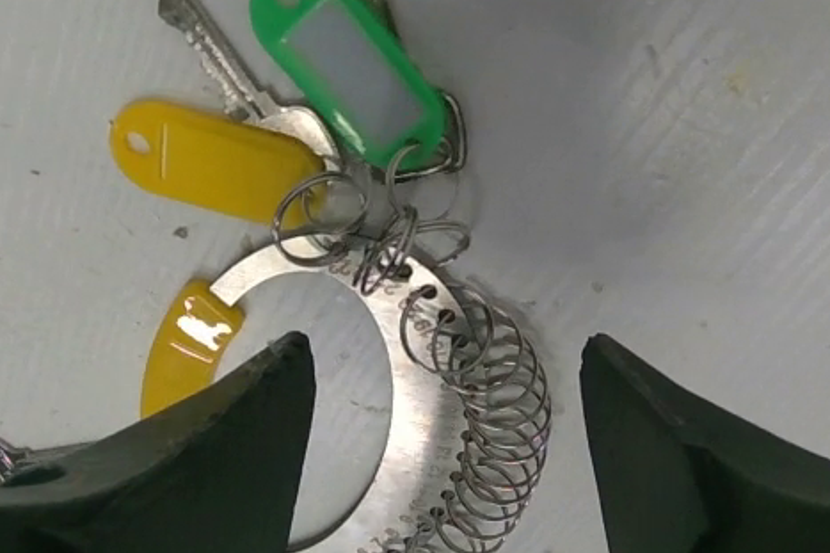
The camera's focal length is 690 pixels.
Operator: To land on the yellow tag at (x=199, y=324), should the yellow-tagged key at (x=189, y=155) move up or down on screen?
Robot: down
Operator: What's the sideways direction that gets the gripper clear of the yellow tag?
Robot: right
Operator: Vertically in the frame, which direction is the yellow tag from the green-tagged key at (x=354, y=72): down or up?
Robot: down
Operator: To come in line with the stationary gripper, must the green-tagged key at (x=354, y=72) move to the left? (yes/no)
Robot: No.
Operator: Would the yellow-tagged key at (x=189, y=155) have to move left to line up with the gripper? (yes/no)
Robot: No.
